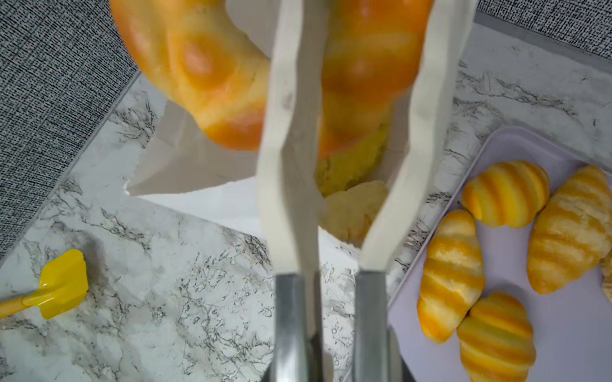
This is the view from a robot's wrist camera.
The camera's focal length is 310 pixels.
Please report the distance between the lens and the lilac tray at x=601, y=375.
Close to 26.9 cm.
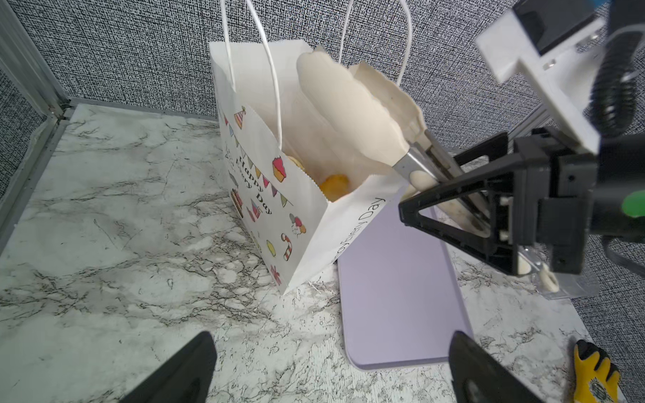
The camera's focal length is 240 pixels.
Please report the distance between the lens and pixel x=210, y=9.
Close to 43.3 cm.
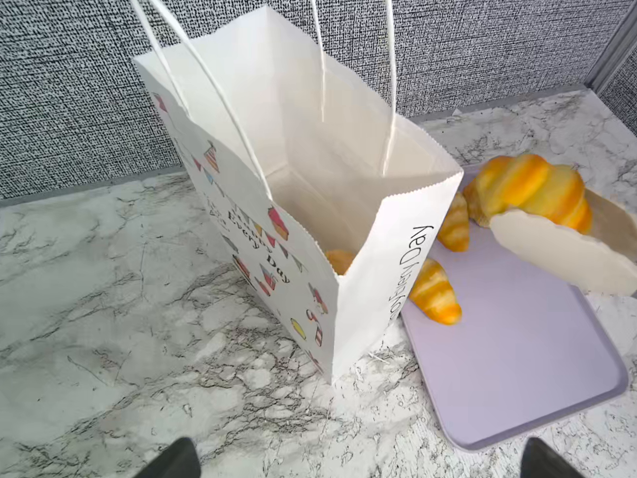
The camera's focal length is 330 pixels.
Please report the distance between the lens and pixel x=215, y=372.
Close to 40.1 cm.
